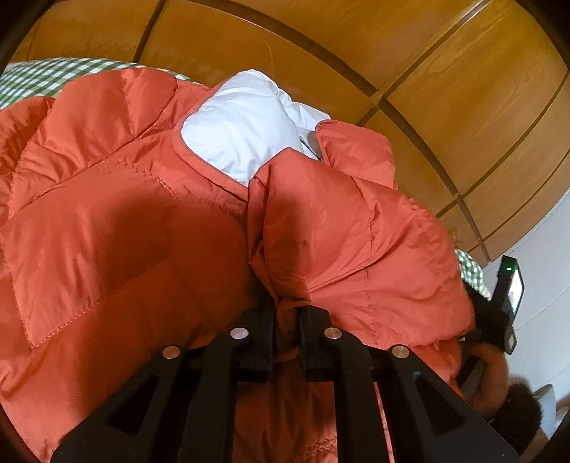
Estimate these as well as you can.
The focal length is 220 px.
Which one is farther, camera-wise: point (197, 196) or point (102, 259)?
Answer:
Point (197, 196)
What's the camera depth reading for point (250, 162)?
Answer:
~0.126 metres
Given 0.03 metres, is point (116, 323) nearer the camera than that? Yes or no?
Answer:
No
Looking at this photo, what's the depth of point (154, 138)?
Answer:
~0.110 metres
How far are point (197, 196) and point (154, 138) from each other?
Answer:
~0.052 metres
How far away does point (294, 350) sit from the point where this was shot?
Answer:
~0.089 metres
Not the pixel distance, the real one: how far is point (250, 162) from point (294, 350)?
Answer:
~0.105 metres
